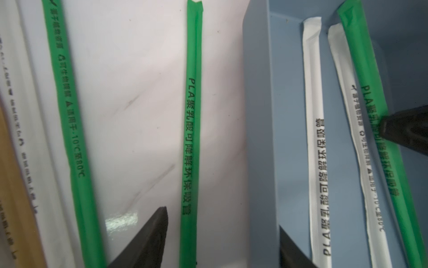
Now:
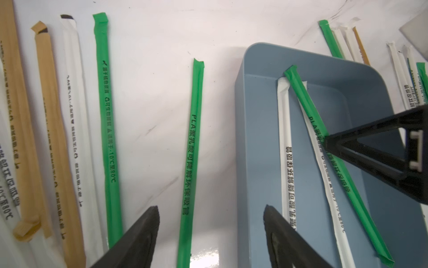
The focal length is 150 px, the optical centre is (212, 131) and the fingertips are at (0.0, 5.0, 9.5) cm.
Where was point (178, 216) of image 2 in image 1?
[178, 216]
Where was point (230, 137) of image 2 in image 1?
[242, 109]
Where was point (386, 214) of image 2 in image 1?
out of view
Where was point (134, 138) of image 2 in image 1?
[110, 114]
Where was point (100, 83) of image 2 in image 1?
[49, 34]
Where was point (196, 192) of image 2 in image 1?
[200, 184]
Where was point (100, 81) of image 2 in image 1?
[49, 30]
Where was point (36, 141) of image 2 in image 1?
out of view
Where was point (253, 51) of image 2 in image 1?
out of view
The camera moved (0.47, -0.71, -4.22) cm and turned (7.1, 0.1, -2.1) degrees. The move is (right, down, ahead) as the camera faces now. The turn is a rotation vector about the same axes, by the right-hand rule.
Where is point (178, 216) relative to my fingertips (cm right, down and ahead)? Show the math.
Match in image 1: (178, 216)
Lens distortion: small
Corrected for the turn = (178, 216) rotated by (-7.1, -0.1, 2.1) degrees = (171, 241)
Parallax in y = 241 - 216 = 25 px
Pixels from centre = 241 - 131 = 110 px
Depth = (focal length × move down - pixels from centre × move ahead) / parallax = (150 × (-0.71) - 110 × (-4.22)) / 25 = (-106.5 - (-464.2)) / 25 = 357.7 / 25 = 14.3 cm
Right of the camera ≈ -3.2 cm
Down from the camera ≈ 7.6 cm
Offset = (right, down, depth) - fingertips = (-3.2, 7.6, 14.3) - (0.0, 5.0, 9.5) = (-3.2, 2.6, 4.8) cm
Between the fingers? no
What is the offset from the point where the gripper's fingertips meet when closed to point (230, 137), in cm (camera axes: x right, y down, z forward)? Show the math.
Match in image 1: (242, 109)
Lens distortion: small
Corrected for the turn = (242, 109) rotated by (-7.1, -0.1, 2.1) degrees = (242, 129)
Parallax in x = 242 - 230 = 12 px
Pixels from centre = 242 - 212 = 30 px
Depth = (focal length × move right - pixels from centre × move ahead) / parallax = (150 × 0.47 - 30 × (-4.22)) / 12 = (70.5 - (-126.6)) / 12 = 197.1 / 12 = 16.4 cm
Right of the camera = (x - centre x) × depth / focal length = (230 - 212) × 16.4 / 150 = 2.0 cm
Down from the camera = (y - centre y) × depth / focal length = (137 - 131) × 16.4 / 150 = 0.7 cm
Offset = (right, down, depth) - fingertips = (2.0, 0.7, 16.4) - (0.0, 5.0, 9.5) = (2.0, -4.3, 6.9) cm
Between the fingers? no
